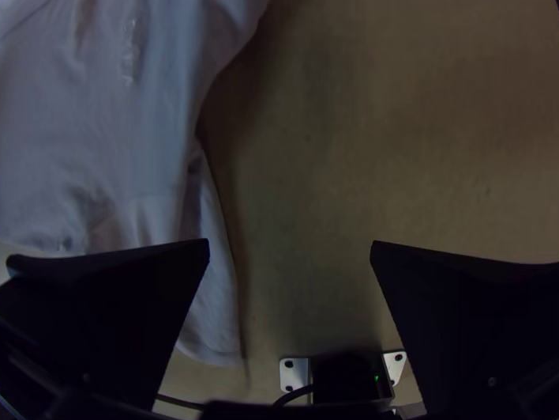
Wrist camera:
- Tell me the distance from the viewpoint to the shirt at (x=71, y=139). No need to be exact. Say it as you would aloud.
- seven inches
- Please report the distance between the lens and point (x=138, y=61). No need to be exact. Say it as you would aloud.
- six inches
- Do you think point (x=493, y=84) or point (x=102, y=223) is closer to the camera?
- point (x=493, y=84)
- Give me the range from the camera to point (x=234, y=131). No need to be exact. Say it as you would aloud.
- seven inches
- How far into the scene is point (x=369, y=44), counting from the camera? No need to be exact. Say it as you would aloud.
- six inches
- Find the depth of point (x=501, y=183). No need to be exact. Say it as you would aloud.
- six inches
- In this picture, how far from the camera is point (x=166, y=85)? No need to be exact. Say it as you would aloud.
- six inches
